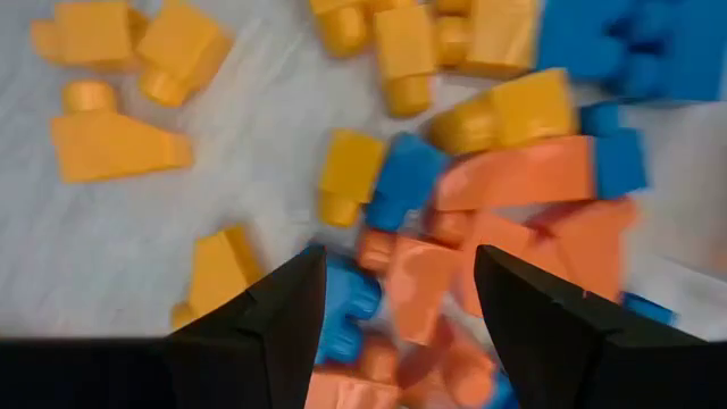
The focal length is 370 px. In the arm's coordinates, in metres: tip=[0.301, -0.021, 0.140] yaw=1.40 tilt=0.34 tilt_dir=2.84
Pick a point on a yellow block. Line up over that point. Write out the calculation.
Yellow block: at (354, 158)
Going straight down, the gripper lands at: (369, 230)
Offset right in the picture ≈ -0.010 m
Offset up in the picture ≈ 0.044 m
Picture right, in the arm's axes = (cos(yaw), sin(yaw)) = (cos(1.40), sin(1.40)) = (0.170, 0.985)
Picture up, in the arm's axes = (-sin(yaw), cos(yaw)) = (-0.985, 0.170)
Move = offset right · picture right + offset up · picture up = -0.010 · (0.170, 0.985) + 0.044 · (-0.985, 0.170) = (-0.045, -0.002) m
Goal = tip + move = (0.301, -0.021) + (-0.045, -0.002) = (0.256, -0.023) m
Distance to move = √((-0.045)² + (-0.002)²) = 0.045 m
Already lined up (within 0.02 m)? 0.045 ≥ 0.02, so no
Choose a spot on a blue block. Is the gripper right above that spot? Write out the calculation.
Blue block: at (415, 165)
Going straight down, the gripper lands at: (369, 230)
Offset right in the picture ≈ 0.026 m
Offset up in the picture ≈ 0.040 m
Picture right, in the arm's axes = (cos(yaw), sin(yaw)) = (cos(1.40), sin(1.40)) = (0.170, 0.985)
Picture up, in the arm's axes = (-sin(yaw), cos(yaw)) = (-0.985, 0.170)
Move = offset right · picture right + offset up · picture up = 0.026 · (0.170, 0.985) + 0.040 · (-0.985, 0.170) = (-0.035, 0.032) m
Goal = tip + move = (0.301, -0.021) + (-0.035, 0.032) = (0.266, 0.011) m
Distance to move = √((-0.035)² + 0.032²) = 0.047 m
Lined up (within 0.02 m)? 0.047 ≥ 0.02, so no
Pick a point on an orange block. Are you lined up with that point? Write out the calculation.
Orange block: at (539, 174)
Going straight down, the gripper lands at: (369, 230)
Offset right in the picture ≈ 0.101 m
Offset up in the picture ≈ 0.036 m
Picture right, in the arm's axes = (cos(yaw), sin(yaw)) = (cos(1.40), sin(1.40)) = (0.170, 0.985)
Picture up, in the arm's axes = (-sin(yaw), cos(yaw)) = (-0.985, 0.170)
Move = offset right · picture right + offset up · picture up = 0.101 · (0.170, 0.985) + 0.036 · (-0.985, 0.170) = (-0.018, 0.106) m
Goal = tip + move = (0.301, -0.021) + (-0.018, 0.106) = (0.283, 0.085) m
Distance to move = √((-0.018)² + 0.106²) = 0.108 m
Lined up (within 0.02 m)? 0.108 ≥ 0.02, so no
